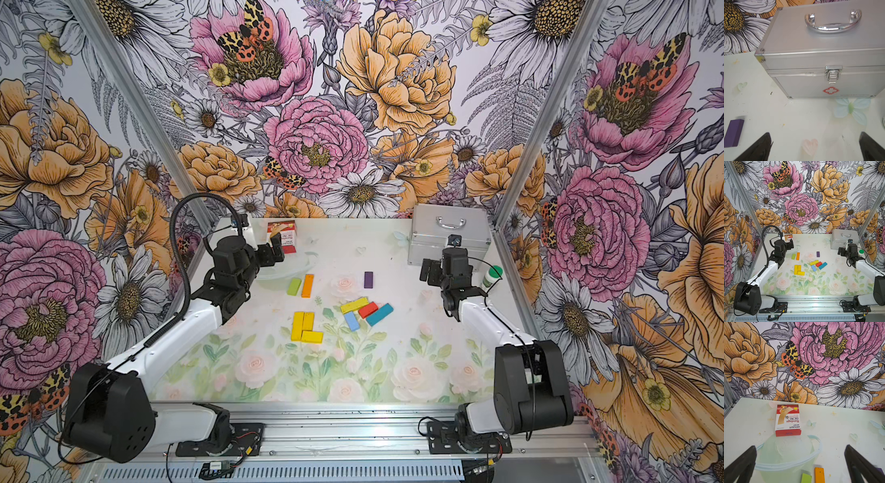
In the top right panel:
In the direction the gripper is pointing, how far off is the closed silver first-aid case at (838, 53)?
Answer:
about 0.084 metres
Is the gripper currently to the right of the purple block at (733, 133), so that it must move left?
Answer:
yep
How much lateral travel brings the tool tip in line with the closed silver first-aid case at (838, 53)?
Answer:
0.036 metres to the right
